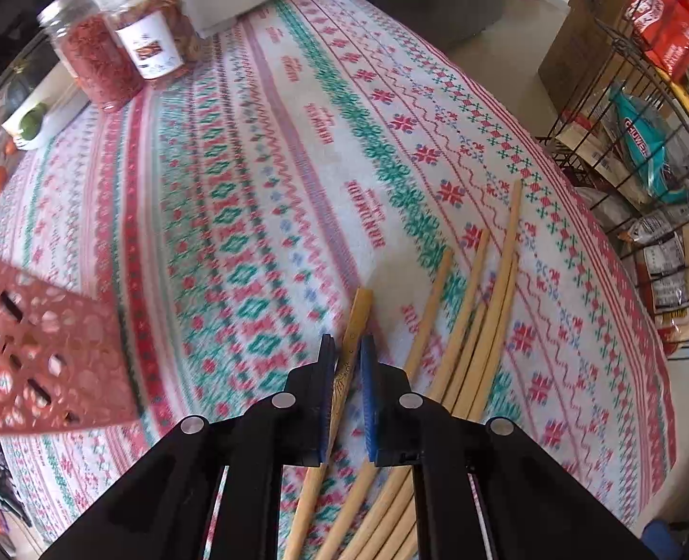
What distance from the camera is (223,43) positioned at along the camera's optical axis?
19.9cm

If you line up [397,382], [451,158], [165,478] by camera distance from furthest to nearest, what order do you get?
1. [451,158]
2. [397,382]
3. [165,478]

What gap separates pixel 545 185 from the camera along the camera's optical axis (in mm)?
146

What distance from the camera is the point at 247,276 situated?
0.139 m

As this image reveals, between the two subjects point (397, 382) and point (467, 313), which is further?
point (467, 313)

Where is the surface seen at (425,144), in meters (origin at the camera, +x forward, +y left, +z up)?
(0.158, -0.049, 0.081)

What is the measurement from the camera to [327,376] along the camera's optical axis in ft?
0.312

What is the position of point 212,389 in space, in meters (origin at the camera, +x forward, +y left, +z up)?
(0.124, 0.064, -0.053)

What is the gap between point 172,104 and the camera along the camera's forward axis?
0.177 metres

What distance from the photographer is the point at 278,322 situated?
0.133 meters

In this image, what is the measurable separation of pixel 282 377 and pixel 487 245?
4.72 inches

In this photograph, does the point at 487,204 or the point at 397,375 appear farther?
the point at 487,204

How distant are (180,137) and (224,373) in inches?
6.33

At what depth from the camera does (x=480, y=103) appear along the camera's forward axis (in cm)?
16.9

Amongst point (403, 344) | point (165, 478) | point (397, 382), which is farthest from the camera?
point (403, 344)

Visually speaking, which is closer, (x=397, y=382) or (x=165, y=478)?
(x=165, y=478)

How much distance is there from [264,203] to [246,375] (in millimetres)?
88

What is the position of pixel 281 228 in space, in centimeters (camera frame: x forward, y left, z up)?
(14.5, 3.2, 2.6)

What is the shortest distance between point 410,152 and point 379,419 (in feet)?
0.468

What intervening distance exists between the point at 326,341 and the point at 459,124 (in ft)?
0.516

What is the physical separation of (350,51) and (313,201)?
0.496 feet

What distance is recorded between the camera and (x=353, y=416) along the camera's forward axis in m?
0.121

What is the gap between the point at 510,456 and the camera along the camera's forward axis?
54 millimetres
